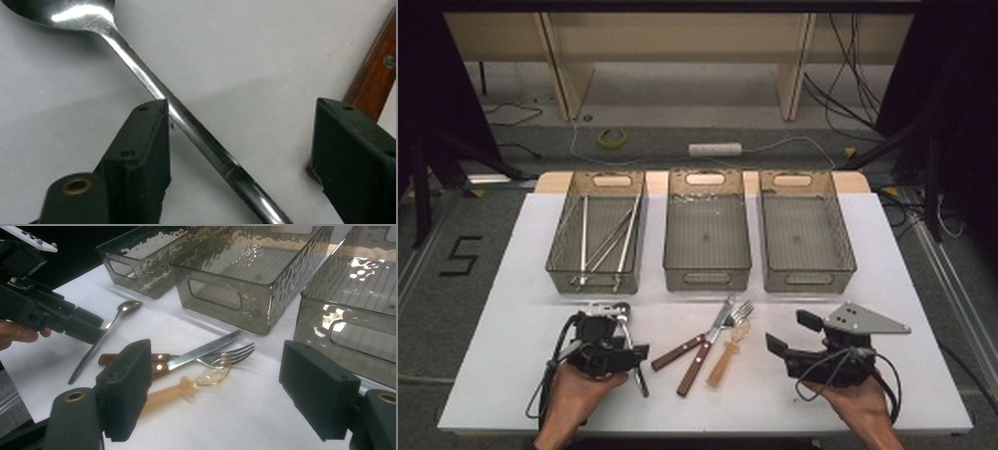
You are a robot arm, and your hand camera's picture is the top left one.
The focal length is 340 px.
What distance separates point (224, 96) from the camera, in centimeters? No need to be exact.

13 cm

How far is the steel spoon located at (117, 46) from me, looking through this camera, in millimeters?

121 mm

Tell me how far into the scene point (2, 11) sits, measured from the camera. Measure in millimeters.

124 mm

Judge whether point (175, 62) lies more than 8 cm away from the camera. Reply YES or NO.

YES

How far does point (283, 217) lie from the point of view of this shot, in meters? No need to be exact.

0.12 m

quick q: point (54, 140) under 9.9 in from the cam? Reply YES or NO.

YES

